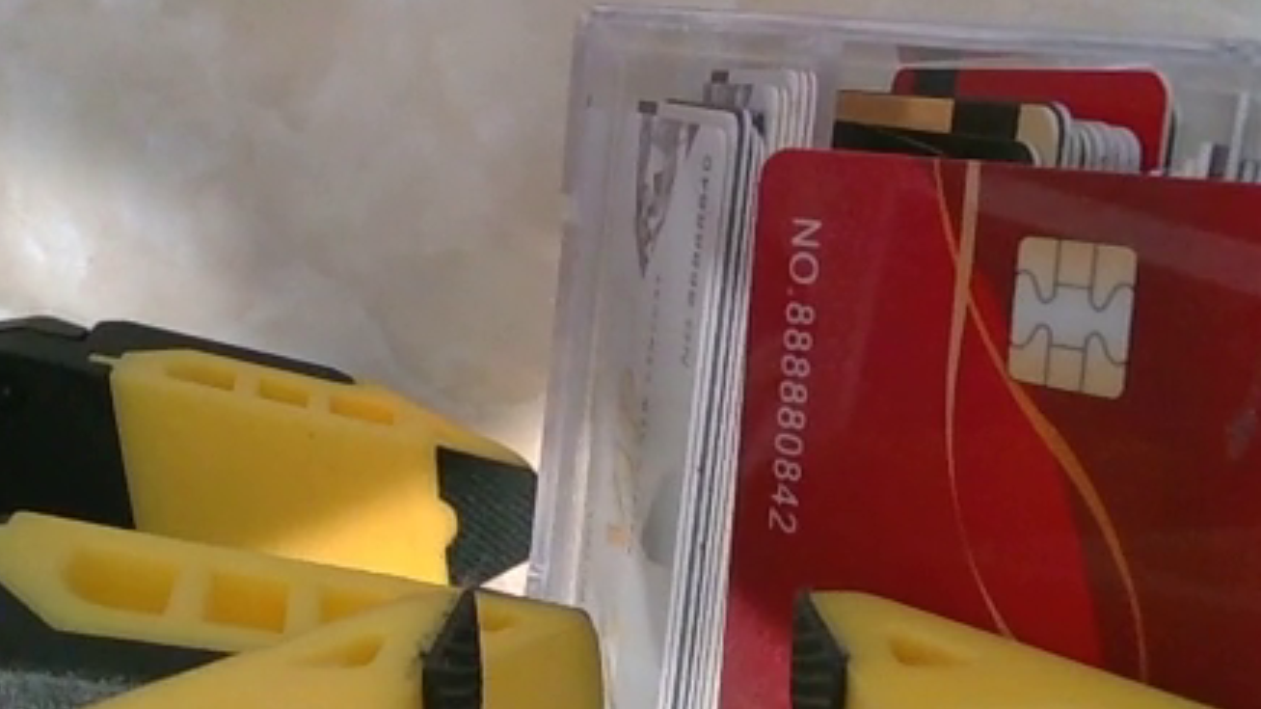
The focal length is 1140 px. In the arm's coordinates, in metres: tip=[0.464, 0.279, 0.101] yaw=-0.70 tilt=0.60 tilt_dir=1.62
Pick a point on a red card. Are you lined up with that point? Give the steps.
Red card: at (1181, 435)
Spot straight below the gripper: (705, 589)
Offset right in the image ≈ 0.040 m
Offset up in the image ≈ 0.019 m
Image right, in the arm's axes = (cos(yaw), sin(yaw)) = (cos(-0.70), sin(-0.70)) = (0.765, -0.644)
Image up, in the arm's axes = (-sin(yaw), cos(yaw)) = (0.644, 0.765)
Move = offset right × image right + offset up × image up = 0.040 × (0.765, -0.644) + 0.019 × (0.644, 0.765) = (0.043, -0.011) m
Target = tip + move = (0.464, 0.279) + (0.043, -0.011) = (0.507, 0.268) m
Distance to move = √(0.043² + (-0.011)²) = 0.044 m
Lined up (within 0.02 m)? 0.044 ≥ 0.02, so no
